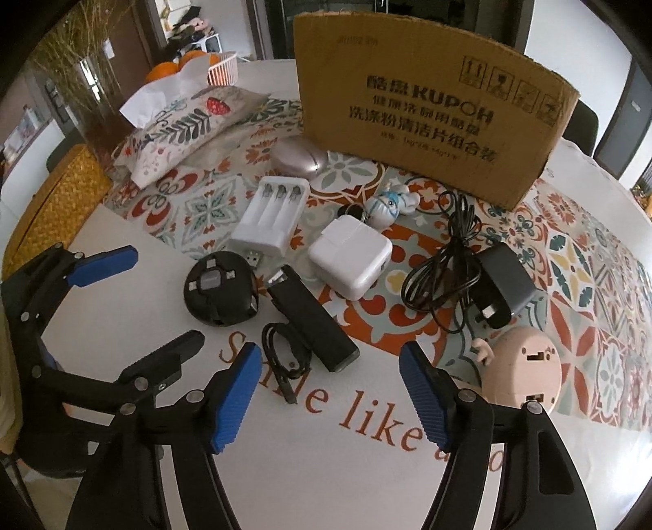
Question: which way does the white charger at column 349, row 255 need to move to get to the pink toy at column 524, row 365? left or right?
Answer: right

Question: Is the white charger wider than 3.5 cm across? True or false?
Answer: true

Question: How do I get the cardboard box at column 444, row 104 to the location of the pink toy at column 524, row 365? Answer in camera directions: left/right, up/down, forward/back. Measure in cm.
Answer: 2.6 to the right, 18.5 down, 3.4 back

Question: To reach the white charger, which vertical direction in the picture must the cardboard box at column 444, row 104 travel?
Answer: down

